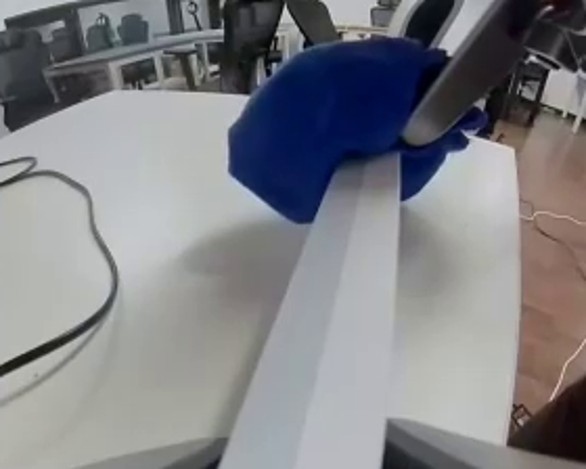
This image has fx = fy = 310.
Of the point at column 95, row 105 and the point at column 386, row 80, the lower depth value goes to the point at column 386, row 80.
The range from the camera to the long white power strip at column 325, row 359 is 0.087 metres.
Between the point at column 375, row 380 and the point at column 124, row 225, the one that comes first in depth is the point at column 375, row 380.
